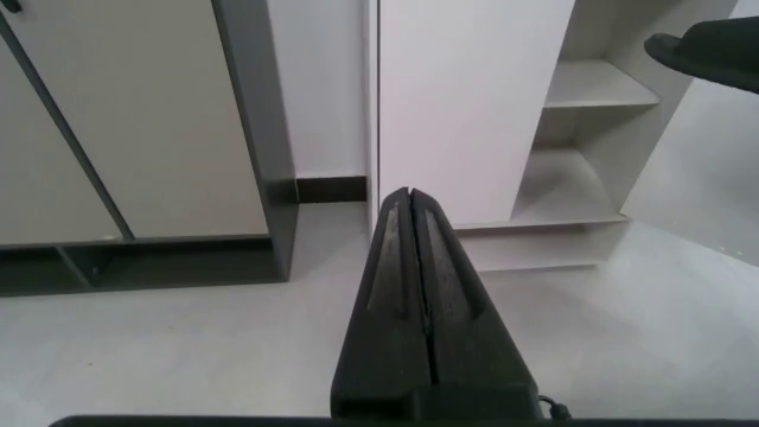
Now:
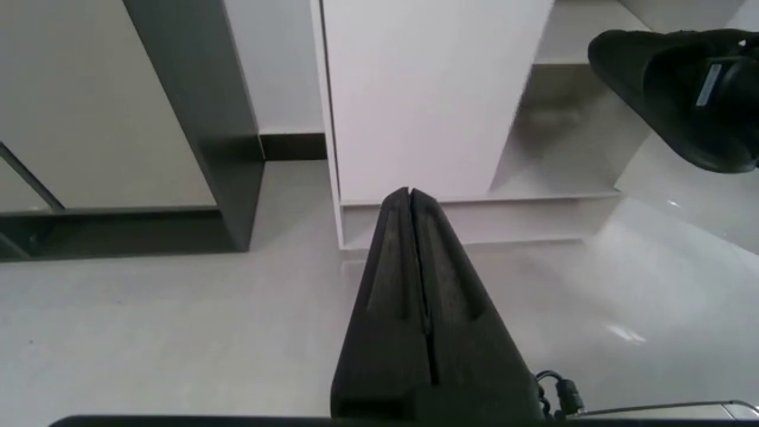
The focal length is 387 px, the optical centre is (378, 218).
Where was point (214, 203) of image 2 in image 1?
[266, 231]
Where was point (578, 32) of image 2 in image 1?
[579, 82]
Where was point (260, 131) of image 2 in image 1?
[297, 175]
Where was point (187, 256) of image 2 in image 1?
[233, 286]
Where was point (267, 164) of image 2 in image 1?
[301, 206]
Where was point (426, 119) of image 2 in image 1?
[456, 152]
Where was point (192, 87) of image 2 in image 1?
[258, 129]
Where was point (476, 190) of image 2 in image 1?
[498, 215]
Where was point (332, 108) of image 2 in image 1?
[378, 144]
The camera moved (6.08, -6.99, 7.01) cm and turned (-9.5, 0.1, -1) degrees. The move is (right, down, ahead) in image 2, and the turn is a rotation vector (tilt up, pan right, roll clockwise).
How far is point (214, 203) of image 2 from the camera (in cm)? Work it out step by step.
In image 1: (266, 231)
Lens distortion: small
Corrected for the turn = (266, 231) rotated by (9.5, -0.1, 1) degrees = (265, 165)
Disparity in x = 265 - 214 = 51 px
Pixels from centre = 265 - 378 = -113 px
Depth = (focal length · move right - pixels from centre · move ahead) / disparity = (387 · 6.08 - (-113) · 7.01) / 51 = (2352.96 - (-792.13)) / 51 = 3145.09 / 51 = 61.7 cm
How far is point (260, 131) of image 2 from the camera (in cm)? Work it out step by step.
In image 1: (297, 175)
Lens distortion: small
Corrected for the turn = (297, 175) rotated by (9.5, -0.1, 1) degrees = (295, 107)
Disparity in x = 295 - 260 = 35 px
Pixels from centre = 295 - 378 = -83 px
Depth = (focal length · move right - pixels from centre · move ahead) / disparity = (387 · 6.08 - (-83) · 7.01) / 35 = (2352.96 - (-581.83)) / 35 = 2934.79 / 35 = 83.9 cm
